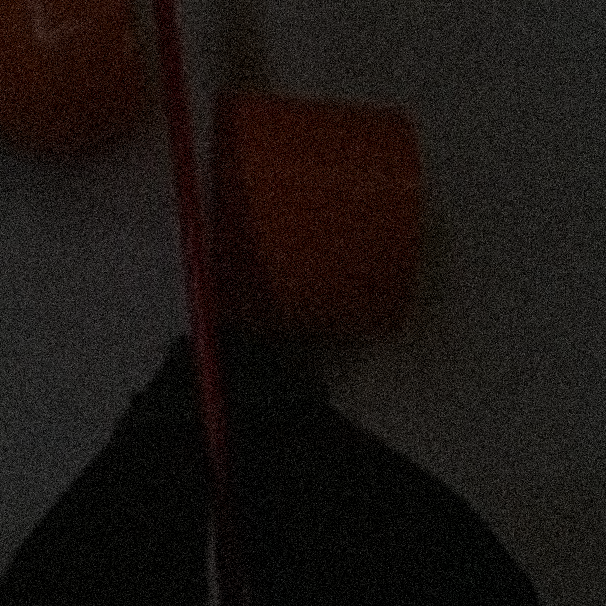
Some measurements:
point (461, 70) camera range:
20.6 cm
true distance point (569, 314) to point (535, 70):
4.4 cm
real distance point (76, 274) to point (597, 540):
11.1 cm
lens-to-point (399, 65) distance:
20.3 cm
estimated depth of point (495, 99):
20.6 cm
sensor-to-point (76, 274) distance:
18.0 cm
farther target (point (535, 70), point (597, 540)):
Point (535, 70)
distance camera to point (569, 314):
19.6 cm
